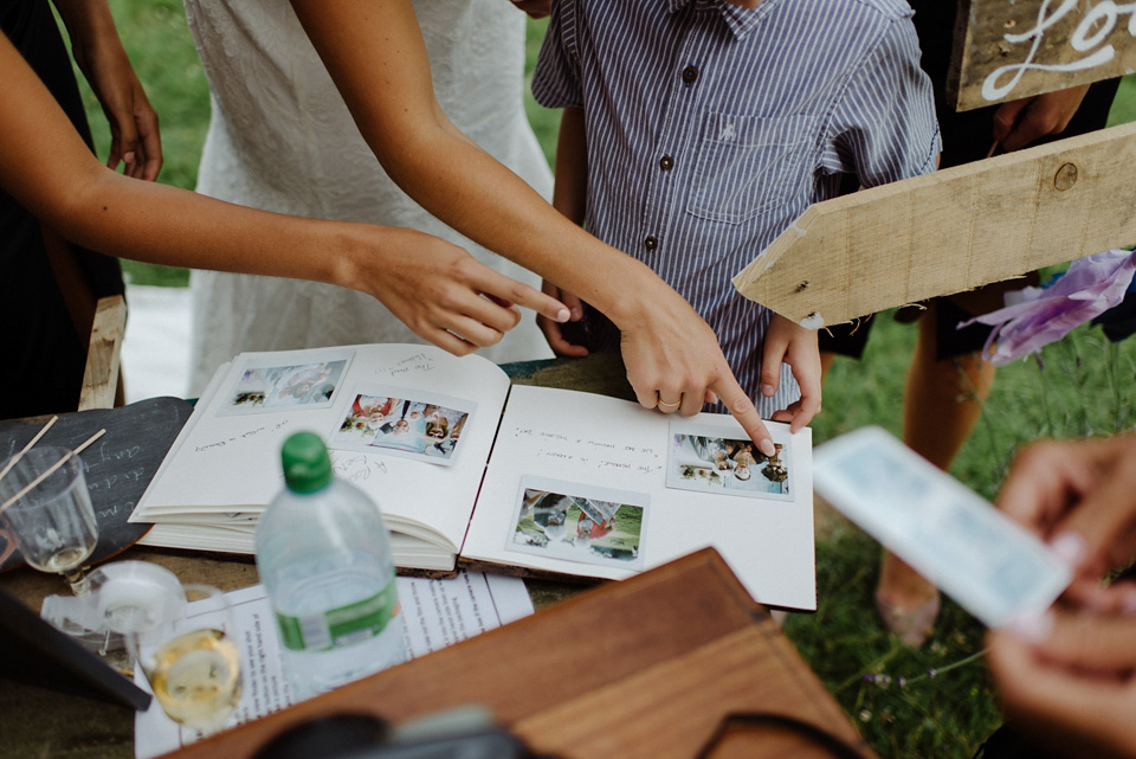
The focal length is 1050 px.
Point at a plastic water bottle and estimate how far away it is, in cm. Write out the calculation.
Location: (327, 574)
Opposite edges: (301, 432), (346, 681)
Span in the image = sqrt((346 - 301)^2 + (681 - 432)^2) = 253 px
Actual span: about 16.5 cm
Distance = focal length * actual span / span in the image = 1050 * 16.5 / 253 = 68.5 cm
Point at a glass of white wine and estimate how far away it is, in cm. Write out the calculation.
Location: (192, 658)
Opposite edges: (181, 586), (205, 733)
Span in the image = sqrt((205 - 181)^2 + (733 - 586)^2) = 149 px
Actual span: about 9.9 cm
Distance = focal length * actual span / span in the image = 1050 * 9.9 / 149 = 69.8 cm
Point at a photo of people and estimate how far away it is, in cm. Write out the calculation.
Location: (402, 423)
Opposite edges: (341, 422), (464, 425)
Span in the image = sqrt((464 - 341)^2 + (425 - 422)^2) = 123 px
Actual span: about 10.0 cm
Distance = focal length * actual span / span in the image = 1050 * 10.0 / 123 = 85.4 cm
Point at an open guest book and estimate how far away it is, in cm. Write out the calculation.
Location: (490, 468)
Opposite edges: (182, 430), (812, 510)
Span in the image = sqrt((812 - 182)^2 + (510 - 430)^2) = 635 px
Actual span: about 50.1 cm
Distance = focal length * actual span / span in the image = 1050 * 50.1 / 635 = 82.8 cm
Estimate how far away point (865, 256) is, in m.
0.785
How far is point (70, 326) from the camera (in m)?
1.264
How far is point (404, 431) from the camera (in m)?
0.843
